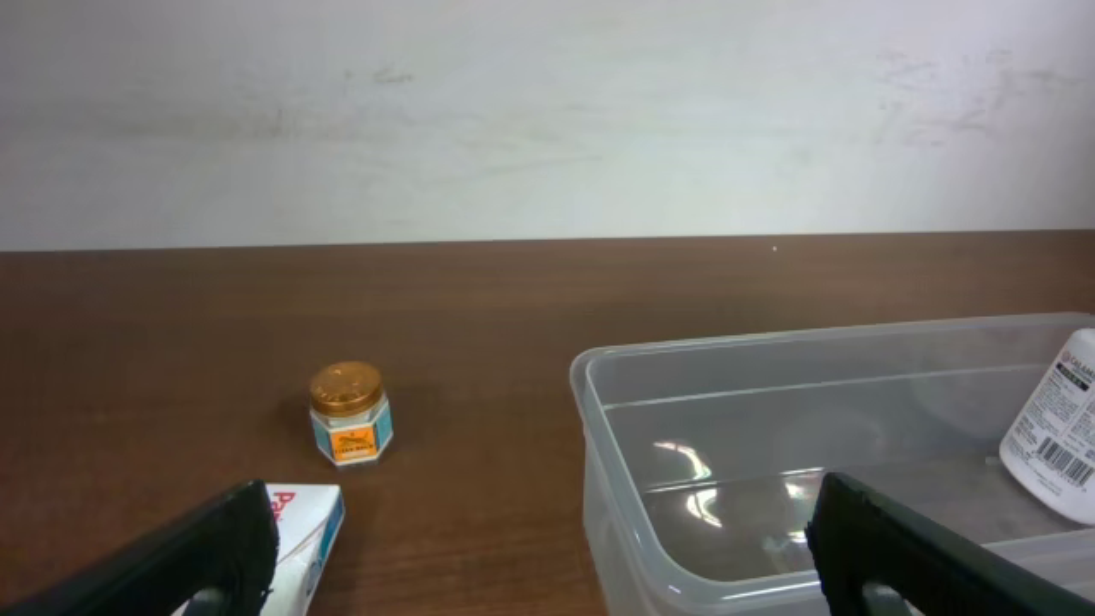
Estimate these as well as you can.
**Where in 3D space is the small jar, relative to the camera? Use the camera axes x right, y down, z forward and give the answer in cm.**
(-10.9, 5.6, 30.5)

